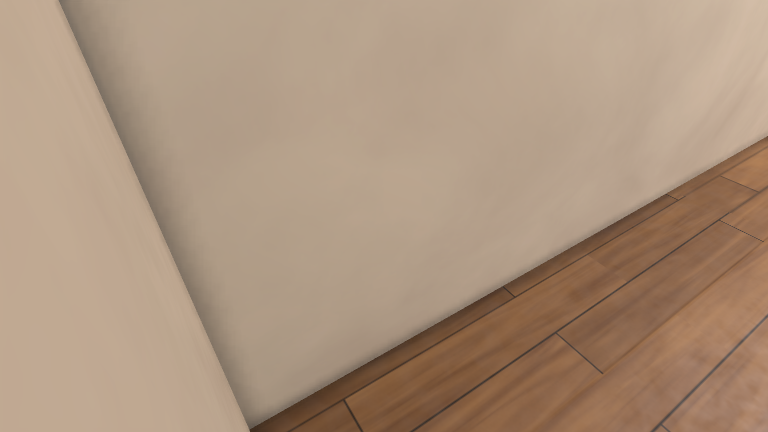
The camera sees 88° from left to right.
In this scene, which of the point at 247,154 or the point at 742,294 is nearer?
the point at 247,154

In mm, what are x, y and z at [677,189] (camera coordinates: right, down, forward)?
(917, -83, 1254)

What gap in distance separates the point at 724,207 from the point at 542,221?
0.731 metres

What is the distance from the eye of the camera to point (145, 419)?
8.9 cm

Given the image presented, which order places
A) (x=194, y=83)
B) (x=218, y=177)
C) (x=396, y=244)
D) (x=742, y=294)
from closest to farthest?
1. (x=194, y=83)
2. (x=218, y=177)
3. (x=396, y=244)
4. (x=742, y=294)

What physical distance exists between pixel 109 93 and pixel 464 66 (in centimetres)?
38.5

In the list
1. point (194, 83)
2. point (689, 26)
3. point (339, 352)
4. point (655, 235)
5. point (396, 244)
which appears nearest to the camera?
point (194, 83)

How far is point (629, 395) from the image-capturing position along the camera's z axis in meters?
0.731

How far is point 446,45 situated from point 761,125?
157.7cm

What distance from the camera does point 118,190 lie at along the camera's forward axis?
197 millimetres

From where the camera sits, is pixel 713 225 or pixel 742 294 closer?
pixel 742 294

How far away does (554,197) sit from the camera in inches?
33.07

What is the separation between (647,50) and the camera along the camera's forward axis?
2.399 ft

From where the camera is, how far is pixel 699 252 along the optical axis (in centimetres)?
103.0

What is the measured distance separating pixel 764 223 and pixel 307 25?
1.376 metres

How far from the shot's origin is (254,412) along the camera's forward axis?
66.1 centimetres

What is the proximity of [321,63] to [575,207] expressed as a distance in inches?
29.02

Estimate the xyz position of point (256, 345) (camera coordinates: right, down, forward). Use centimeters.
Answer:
(-18.3, 18.6, 57.6)

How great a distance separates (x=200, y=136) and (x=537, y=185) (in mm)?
614

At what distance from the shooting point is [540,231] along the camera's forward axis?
0.890m

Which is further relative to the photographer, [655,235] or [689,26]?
[655,235]

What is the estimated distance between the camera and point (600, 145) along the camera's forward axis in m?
0.829

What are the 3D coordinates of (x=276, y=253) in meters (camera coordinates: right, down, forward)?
(-0.135, 0.047, 0.504)
